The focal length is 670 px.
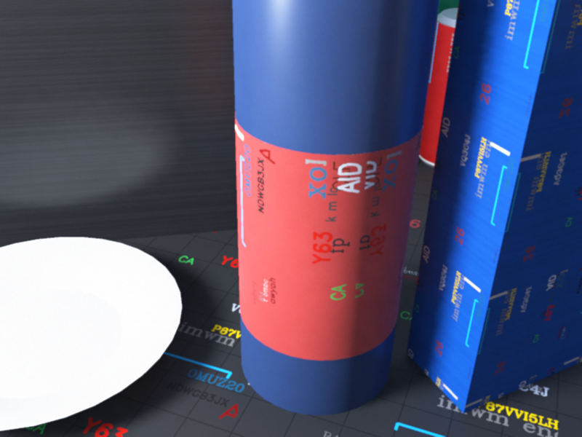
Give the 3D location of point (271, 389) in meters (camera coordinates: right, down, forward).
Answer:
(-0.010, 0.092, 0.358)

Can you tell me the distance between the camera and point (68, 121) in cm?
44.2

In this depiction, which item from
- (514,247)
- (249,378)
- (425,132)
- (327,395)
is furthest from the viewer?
(425,132)

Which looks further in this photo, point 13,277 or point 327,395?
point 13,277

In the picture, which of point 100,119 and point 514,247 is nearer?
point 514,247

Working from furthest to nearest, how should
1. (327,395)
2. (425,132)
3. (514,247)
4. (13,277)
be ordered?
(425,132)
(13,277)
(327,395)
(514,247)

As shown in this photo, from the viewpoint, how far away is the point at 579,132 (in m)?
0.29

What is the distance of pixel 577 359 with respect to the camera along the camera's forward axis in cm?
39.1

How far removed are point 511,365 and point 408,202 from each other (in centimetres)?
11.7

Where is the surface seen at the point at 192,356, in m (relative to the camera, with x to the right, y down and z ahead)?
(-0.058, 0.081, 0.394)

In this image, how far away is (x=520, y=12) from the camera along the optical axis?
0.26 meters

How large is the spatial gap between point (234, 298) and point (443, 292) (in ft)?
0.49

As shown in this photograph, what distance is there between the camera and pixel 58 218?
47.8 centimetres

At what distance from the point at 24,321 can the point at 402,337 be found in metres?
0.23

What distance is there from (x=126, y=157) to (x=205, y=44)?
0.10m

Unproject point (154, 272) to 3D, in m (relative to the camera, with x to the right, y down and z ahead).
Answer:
(-0.088, 0.035, 0.431)

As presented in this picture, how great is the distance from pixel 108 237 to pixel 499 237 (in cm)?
29.9

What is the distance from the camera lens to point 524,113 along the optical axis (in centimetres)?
27.1

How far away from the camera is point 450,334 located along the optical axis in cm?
35.4

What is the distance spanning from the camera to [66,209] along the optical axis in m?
0.48

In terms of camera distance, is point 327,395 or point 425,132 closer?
point 327,395

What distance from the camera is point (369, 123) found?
0.27 m

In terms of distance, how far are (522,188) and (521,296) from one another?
0.221 feet
